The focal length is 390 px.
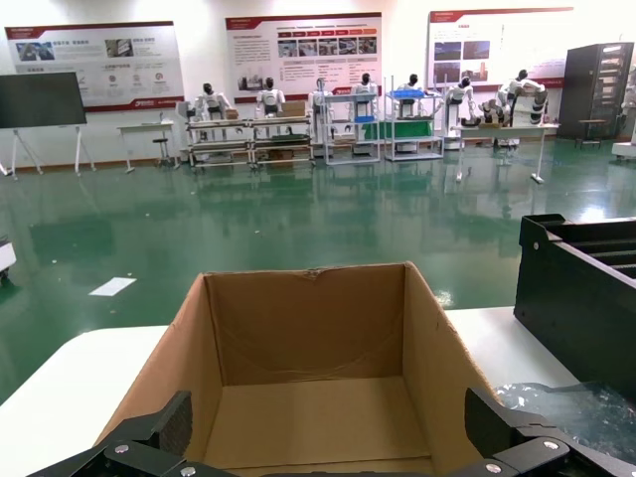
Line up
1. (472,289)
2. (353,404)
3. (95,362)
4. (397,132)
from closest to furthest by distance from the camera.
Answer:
(353,404)
(95,362)
(472,289)
(397,132)

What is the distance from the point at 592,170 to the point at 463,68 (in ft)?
9.698

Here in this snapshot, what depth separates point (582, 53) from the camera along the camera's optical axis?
6.490 m

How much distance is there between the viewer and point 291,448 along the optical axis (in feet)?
1.319

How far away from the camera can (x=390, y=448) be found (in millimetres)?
394

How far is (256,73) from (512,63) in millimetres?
4503

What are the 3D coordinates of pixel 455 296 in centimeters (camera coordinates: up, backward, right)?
(-34.7, -225.2, 81.1)

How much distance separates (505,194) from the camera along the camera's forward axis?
4.204 metres

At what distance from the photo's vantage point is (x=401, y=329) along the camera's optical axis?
474mm

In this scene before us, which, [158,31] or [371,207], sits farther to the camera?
[158,31]

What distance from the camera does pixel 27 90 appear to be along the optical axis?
5676 mm

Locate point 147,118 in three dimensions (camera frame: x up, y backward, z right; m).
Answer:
(2.042, -6.714, -2.906)

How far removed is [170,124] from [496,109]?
16.297 ft

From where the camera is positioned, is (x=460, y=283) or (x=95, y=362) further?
(x=460, y=283)

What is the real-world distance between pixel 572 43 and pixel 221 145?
250.70 inches

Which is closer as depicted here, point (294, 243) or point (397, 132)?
point (294, 243)

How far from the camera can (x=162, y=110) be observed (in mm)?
6683

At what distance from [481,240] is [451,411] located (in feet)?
9.728

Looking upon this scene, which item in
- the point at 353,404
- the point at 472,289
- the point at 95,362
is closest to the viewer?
the point at 353,404

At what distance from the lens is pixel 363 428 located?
421mm

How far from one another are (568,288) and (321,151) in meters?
6.322

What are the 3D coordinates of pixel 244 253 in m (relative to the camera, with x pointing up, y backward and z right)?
(-0.137, -3.108, -0.560)

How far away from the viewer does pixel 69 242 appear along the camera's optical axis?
3.566 meters
